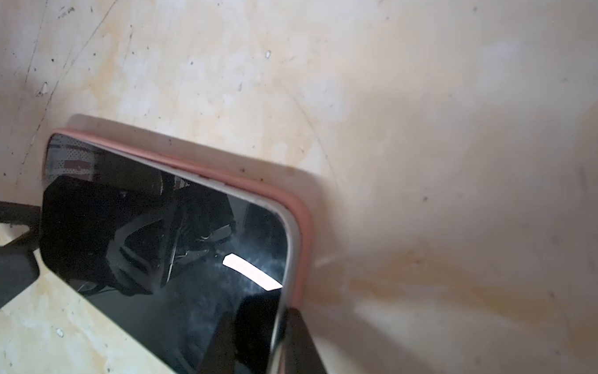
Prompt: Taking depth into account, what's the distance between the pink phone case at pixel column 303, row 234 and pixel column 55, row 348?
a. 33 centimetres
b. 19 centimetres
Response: b

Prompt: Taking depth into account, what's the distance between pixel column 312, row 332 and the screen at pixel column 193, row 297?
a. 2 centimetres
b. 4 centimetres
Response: b

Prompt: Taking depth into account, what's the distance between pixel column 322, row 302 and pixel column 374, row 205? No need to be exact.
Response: 4 centimetres.

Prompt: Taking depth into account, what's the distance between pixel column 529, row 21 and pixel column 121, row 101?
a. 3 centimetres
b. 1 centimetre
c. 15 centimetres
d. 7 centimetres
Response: c

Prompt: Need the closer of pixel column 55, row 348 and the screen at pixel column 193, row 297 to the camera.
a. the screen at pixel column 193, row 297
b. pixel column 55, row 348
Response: a

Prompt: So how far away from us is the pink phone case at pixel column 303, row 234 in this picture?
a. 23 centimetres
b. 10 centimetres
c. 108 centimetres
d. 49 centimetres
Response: b

